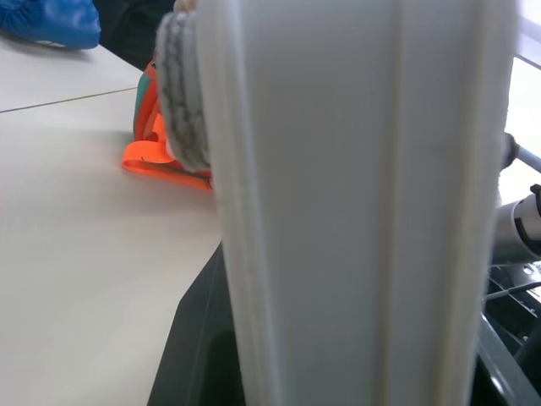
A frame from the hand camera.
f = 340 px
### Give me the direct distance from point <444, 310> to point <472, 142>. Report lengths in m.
0.030 m

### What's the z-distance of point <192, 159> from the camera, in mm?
61 mm

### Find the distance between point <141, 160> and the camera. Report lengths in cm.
35.5 cm

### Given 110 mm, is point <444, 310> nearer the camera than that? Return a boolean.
true

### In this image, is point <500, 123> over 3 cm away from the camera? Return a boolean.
true

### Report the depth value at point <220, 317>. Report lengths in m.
0.061 m

